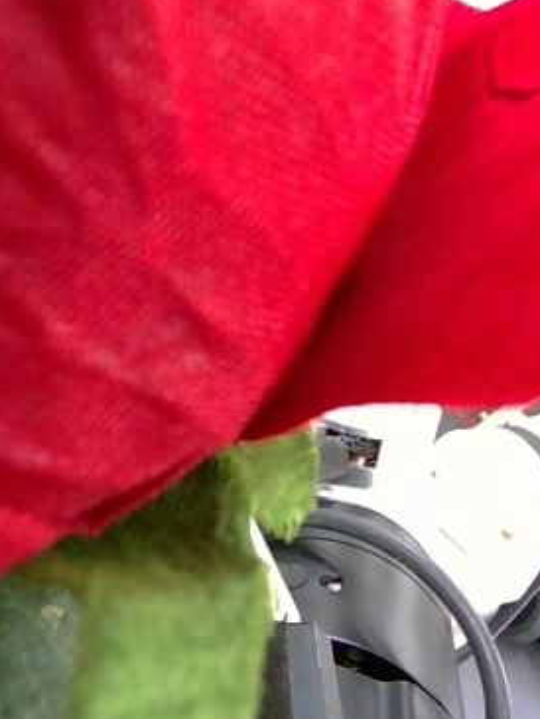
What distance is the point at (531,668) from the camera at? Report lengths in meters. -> 2.152 m
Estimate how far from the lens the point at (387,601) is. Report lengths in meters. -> 0.220 m
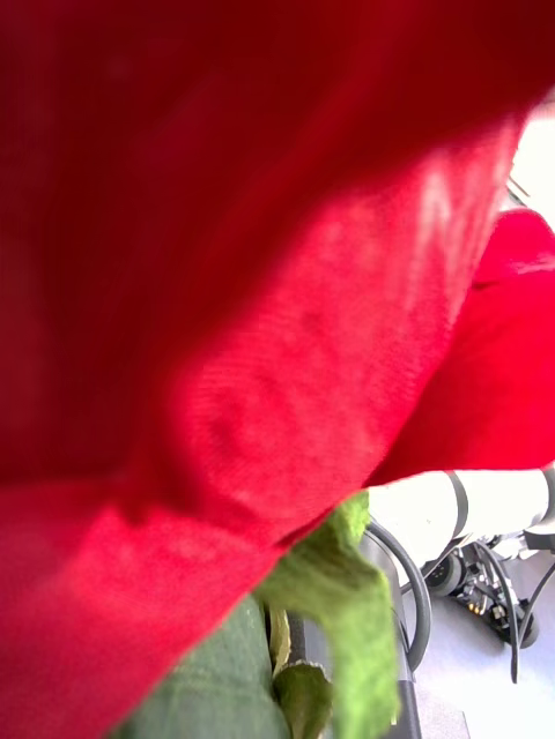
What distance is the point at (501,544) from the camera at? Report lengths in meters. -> 2.153 m
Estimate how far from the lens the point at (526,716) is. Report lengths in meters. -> 1.845 m
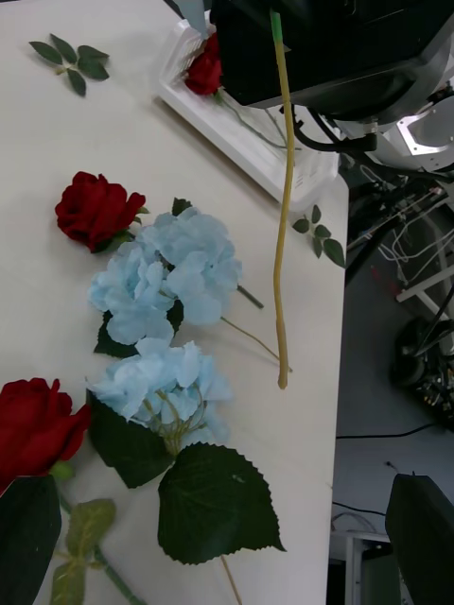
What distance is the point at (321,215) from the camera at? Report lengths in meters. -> 0.791 m
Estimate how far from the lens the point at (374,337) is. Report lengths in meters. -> 2.297 m
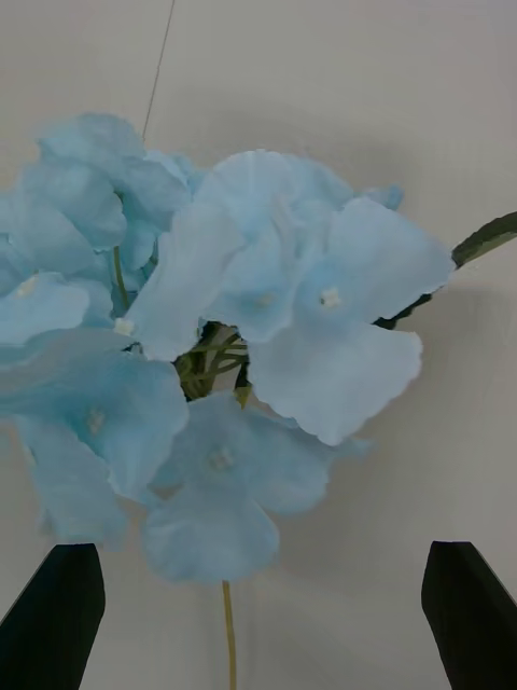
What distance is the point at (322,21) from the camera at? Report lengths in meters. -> 0.173 m
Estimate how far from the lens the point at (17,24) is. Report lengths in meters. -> 0.185 m
